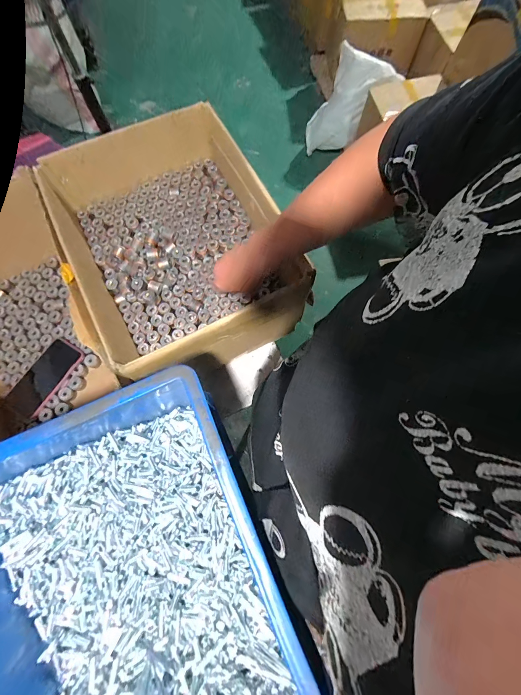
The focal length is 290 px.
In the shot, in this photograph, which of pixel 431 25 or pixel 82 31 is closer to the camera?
pixel 431 25

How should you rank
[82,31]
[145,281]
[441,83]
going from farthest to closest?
[82,31]
[441,83]
[145,281]

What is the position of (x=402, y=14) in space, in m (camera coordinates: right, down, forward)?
(0.677, -1.588, 1.384)

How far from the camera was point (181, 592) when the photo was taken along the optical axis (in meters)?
0.343

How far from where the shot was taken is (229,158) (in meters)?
0.555

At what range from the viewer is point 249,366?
0.671 metres

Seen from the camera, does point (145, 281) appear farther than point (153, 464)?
Yes

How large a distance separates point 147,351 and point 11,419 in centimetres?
35.2

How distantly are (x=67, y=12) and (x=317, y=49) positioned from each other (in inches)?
51.95

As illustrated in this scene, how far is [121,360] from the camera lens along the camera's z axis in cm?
42.6

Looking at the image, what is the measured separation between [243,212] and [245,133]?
140.2 centimetres

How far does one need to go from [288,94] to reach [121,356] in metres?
1.865

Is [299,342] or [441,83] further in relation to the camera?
[441,83]

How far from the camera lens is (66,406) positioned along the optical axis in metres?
0.608

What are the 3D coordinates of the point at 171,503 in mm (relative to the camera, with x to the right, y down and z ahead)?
(-114, 200, 371)

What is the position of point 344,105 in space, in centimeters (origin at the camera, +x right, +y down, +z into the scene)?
(40.4, -115.6, 138.9)

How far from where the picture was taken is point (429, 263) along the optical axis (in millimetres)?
150

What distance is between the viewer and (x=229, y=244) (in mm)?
586

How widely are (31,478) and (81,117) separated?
1.892 meters

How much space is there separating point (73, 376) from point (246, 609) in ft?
1.781

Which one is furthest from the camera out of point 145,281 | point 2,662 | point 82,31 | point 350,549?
point 82,31

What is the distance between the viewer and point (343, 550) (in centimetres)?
15.0

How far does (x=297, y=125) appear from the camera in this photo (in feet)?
5.348
